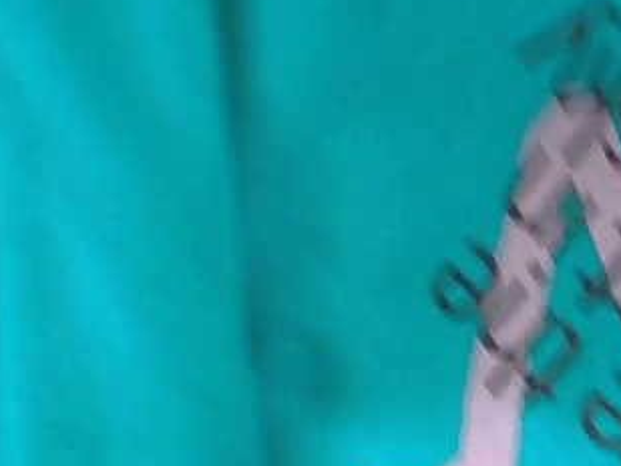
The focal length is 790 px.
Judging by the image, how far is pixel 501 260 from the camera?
5.79 inches

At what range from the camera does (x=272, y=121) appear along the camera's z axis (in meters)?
0.140

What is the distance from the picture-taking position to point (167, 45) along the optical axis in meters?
0.133

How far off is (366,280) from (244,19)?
52 mm

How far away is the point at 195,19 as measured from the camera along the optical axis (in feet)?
0.436

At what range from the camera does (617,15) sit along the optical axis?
140mm

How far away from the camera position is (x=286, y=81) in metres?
0.138

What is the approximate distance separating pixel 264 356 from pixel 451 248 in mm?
41

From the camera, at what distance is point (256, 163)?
0.466ft

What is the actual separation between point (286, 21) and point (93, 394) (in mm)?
75

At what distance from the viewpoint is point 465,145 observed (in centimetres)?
14.4

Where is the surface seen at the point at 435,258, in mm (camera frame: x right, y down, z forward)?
(23, 5, 147)

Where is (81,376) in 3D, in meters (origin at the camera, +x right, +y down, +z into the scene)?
(-0.042, 0.026, 0.141)

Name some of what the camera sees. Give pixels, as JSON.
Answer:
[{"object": "cloth", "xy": [11, 145]}]

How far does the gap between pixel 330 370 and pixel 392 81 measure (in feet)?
0.182
